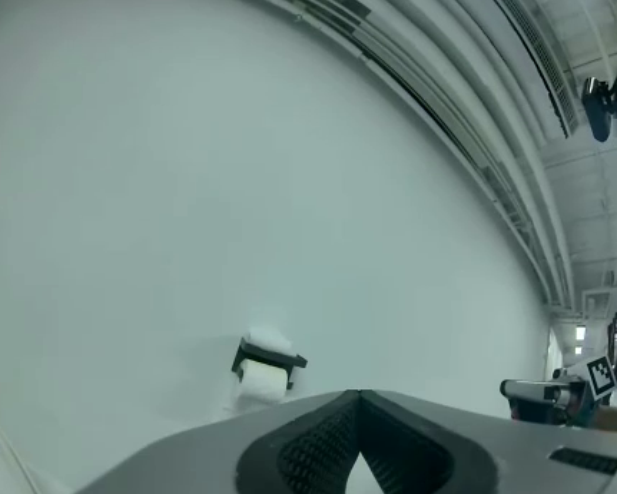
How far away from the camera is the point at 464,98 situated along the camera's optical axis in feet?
2.950

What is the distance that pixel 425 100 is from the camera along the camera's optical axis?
1.107 metres

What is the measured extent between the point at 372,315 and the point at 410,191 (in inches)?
25.67

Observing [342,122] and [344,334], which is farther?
[342,122]

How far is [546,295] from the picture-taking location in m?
1.887

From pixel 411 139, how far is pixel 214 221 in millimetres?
1114

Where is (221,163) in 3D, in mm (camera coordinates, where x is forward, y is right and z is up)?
(648, -263, 250)

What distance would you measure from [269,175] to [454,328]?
3.747ft

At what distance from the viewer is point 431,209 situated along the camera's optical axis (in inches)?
41.17

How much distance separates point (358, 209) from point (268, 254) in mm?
391

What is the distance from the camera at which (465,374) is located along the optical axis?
0.912 meters

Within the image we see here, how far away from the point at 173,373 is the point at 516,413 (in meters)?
0.722

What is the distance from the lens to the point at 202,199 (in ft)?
1.978

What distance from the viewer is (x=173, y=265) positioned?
0.535 meters

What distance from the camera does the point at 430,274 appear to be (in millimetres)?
926

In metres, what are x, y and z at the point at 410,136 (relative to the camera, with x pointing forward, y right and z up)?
(1.115, 0.547, 0.655)

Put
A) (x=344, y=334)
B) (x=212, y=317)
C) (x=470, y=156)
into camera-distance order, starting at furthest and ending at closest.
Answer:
(x=470, y=156) > (x=344, y=334) > (x=212, y=317)

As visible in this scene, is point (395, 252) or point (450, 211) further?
point (450, 211)

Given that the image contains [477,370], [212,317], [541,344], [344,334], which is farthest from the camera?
[541,344]

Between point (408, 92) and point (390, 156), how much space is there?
0.482 m

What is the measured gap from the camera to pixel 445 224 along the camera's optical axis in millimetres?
1080

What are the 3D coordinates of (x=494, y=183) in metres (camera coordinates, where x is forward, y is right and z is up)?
(1.299, 1.395, 0.562)
